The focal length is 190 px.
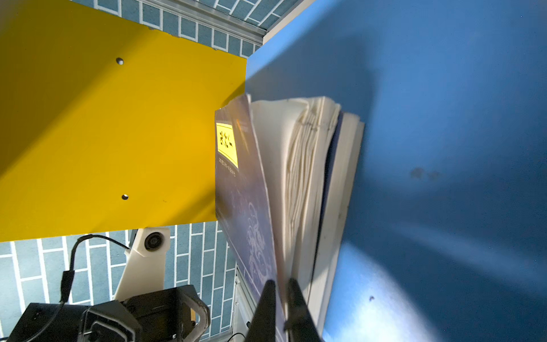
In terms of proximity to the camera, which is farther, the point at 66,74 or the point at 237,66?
the point at 237,66

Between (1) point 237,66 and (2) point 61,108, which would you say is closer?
(2) point 61,108

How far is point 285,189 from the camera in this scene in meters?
0.085

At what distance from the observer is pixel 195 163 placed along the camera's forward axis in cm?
23.7

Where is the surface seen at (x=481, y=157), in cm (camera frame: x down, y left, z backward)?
(-0.6, -6.4, -6.1)

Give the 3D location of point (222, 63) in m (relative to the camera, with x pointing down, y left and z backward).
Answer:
(-0.128, 0.065, -0.228)

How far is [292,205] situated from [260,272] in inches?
2.06

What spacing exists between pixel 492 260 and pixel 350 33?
0.358ft

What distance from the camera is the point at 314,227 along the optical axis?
93mm

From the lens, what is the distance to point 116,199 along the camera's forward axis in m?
0.207

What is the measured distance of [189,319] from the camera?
0.672ft

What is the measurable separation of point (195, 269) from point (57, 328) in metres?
0.478

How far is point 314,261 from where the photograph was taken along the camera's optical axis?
99mm

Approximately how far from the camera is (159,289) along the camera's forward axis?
0.224 meters

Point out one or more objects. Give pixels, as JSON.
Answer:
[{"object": "top book", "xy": [246, 207]}]

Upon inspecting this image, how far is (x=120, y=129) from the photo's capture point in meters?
0.196

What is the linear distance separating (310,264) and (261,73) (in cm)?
18.3

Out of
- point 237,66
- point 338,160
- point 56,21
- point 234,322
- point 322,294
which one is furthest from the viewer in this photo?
point 234,322
